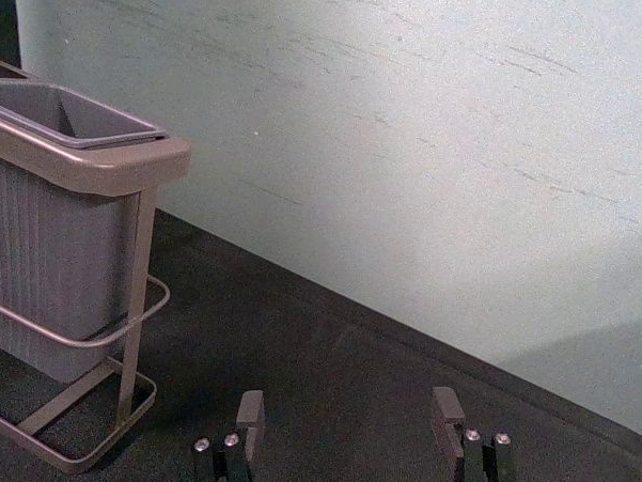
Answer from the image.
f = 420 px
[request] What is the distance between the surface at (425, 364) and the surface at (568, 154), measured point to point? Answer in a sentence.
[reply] A straight line from the surface at (425, 364) to the surface at (568, 154) would be 41.4 cm long.
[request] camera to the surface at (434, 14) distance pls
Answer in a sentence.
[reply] The depth of the surface at (434, 14) is 58.6 cm.
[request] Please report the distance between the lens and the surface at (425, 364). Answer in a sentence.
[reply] The camera sees the surface at (425, 364) at a depth of 37.1 cm.
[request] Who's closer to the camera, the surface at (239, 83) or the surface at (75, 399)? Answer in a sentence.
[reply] Between the surface at (239, 83) and the surface at (75, 399), the one closer to the camera is the surface at (75, 399).
